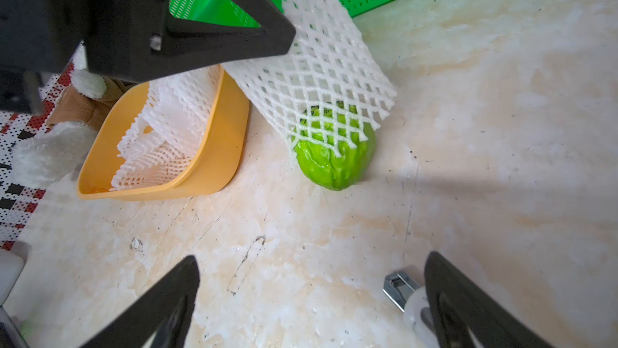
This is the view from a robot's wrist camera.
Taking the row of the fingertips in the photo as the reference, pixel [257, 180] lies above it.
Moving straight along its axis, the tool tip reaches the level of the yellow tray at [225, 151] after 6.1 inches.
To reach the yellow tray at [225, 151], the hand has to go left.
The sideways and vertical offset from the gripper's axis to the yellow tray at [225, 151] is 3.6 inches left and 1.3 inches down.
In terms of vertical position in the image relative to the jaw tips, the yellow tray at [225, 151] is further up.
